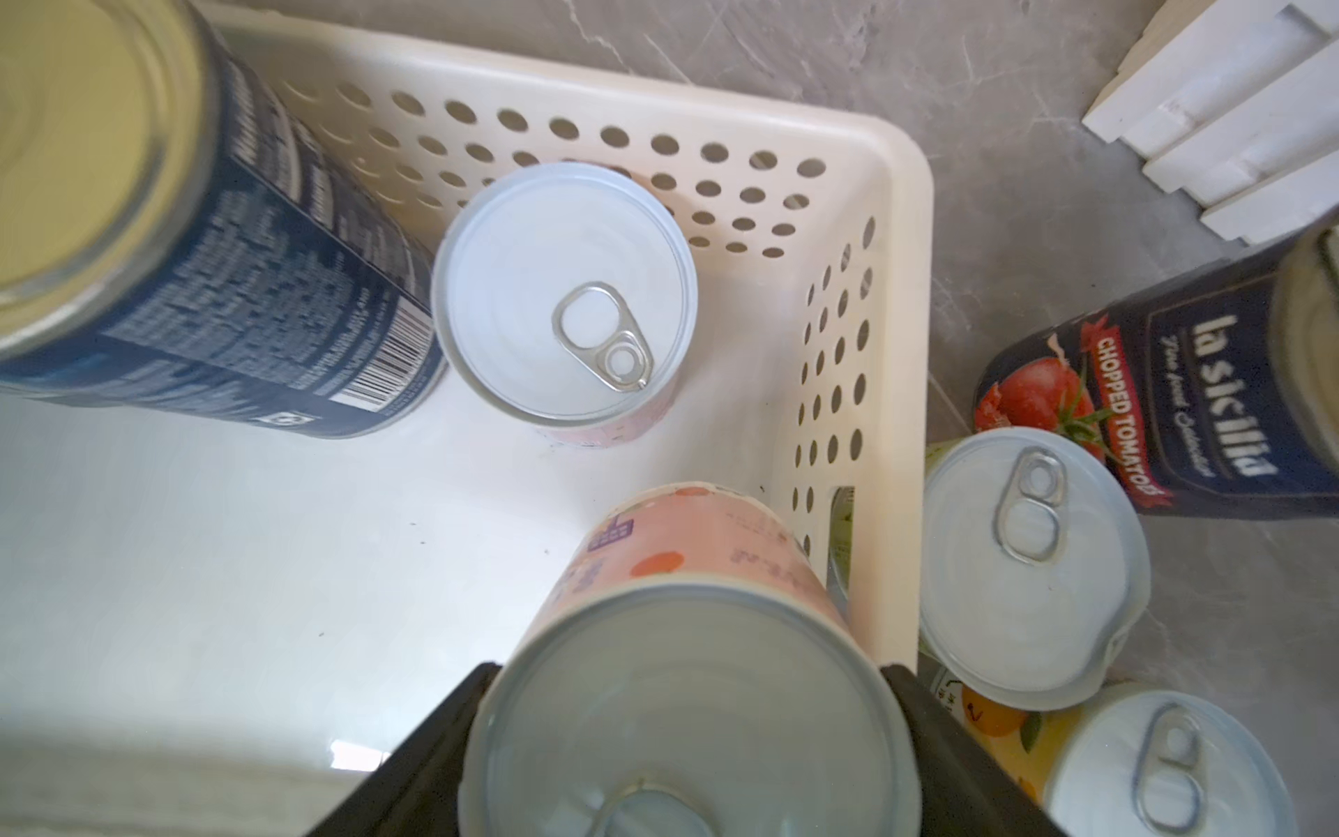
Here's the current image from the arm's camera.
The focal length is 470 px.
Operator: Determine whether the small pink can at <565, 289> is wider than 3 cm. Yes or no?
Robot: Yes
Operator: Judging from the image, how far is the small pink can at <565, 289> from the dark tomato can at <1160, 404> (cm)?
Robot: It comes to 17.0 cm.
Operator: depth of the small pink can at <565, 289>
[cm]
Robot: I'd say 13.8 cm.
